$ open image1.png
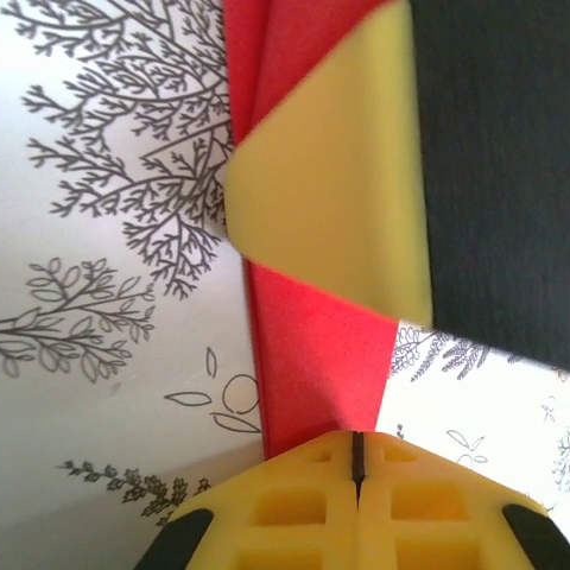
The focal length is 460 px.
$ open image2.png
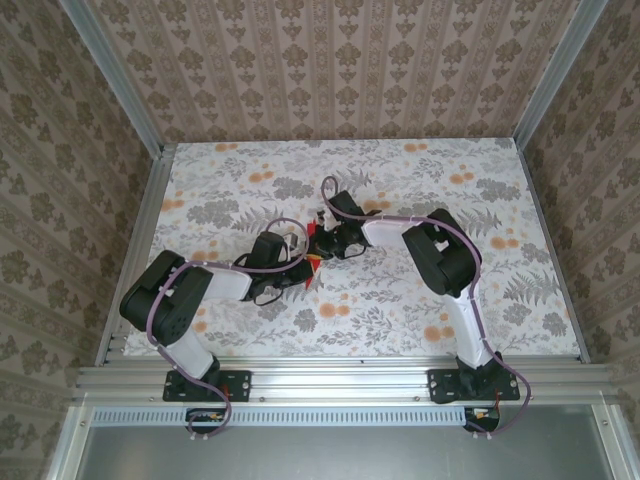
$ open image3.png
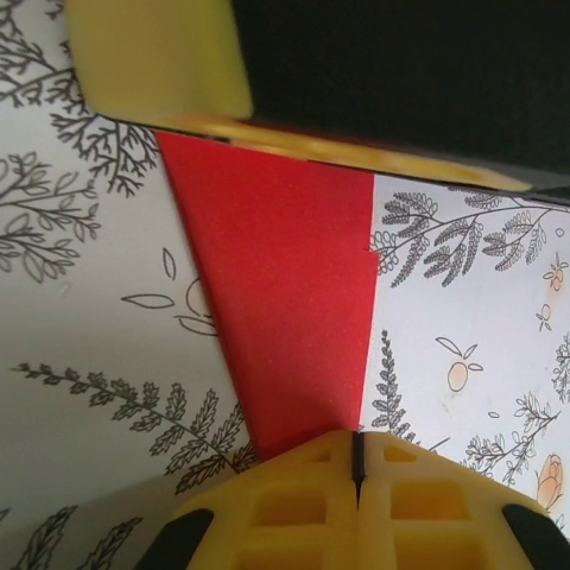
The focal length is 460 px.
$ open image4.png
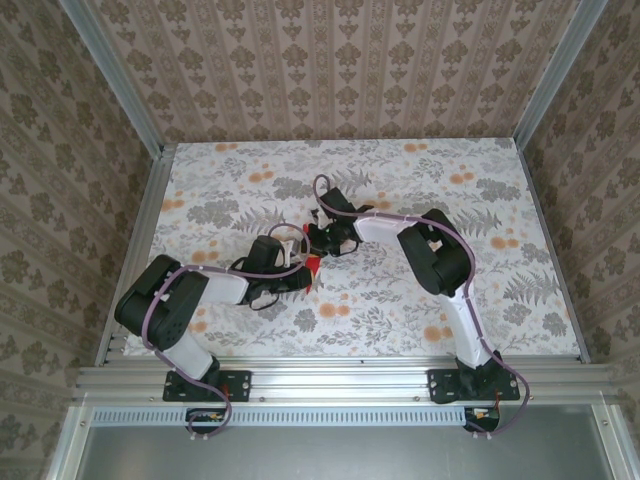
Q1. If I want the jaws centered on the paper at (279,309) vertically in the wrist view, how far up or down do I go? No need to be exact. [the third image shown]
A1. up: 3 cm

